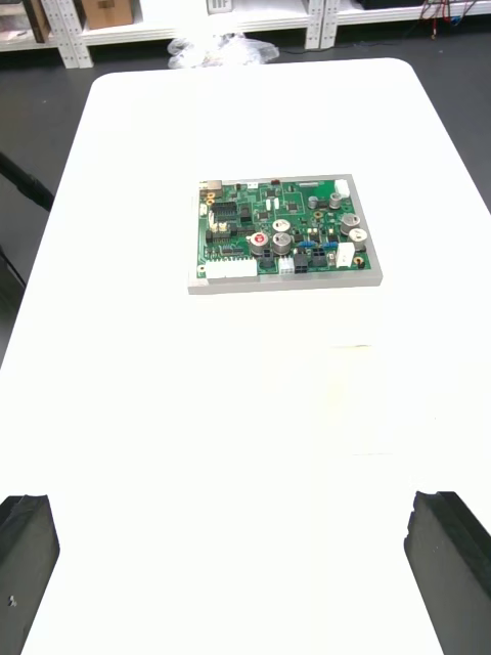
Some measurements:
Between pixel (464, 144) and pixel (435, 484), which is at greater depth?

Of pixel (464, 144) and pixel (435, 484), the more distant from the viewpoint is pixel (464, 144).

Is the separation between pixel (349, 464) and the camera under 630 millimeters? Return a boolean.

true

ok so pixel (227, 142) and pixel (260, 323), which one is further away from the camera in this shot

In terms of distance to the camera, between pixel (227, 142) and pixel (260, 323) the larger belongs to pixel (227, 142).

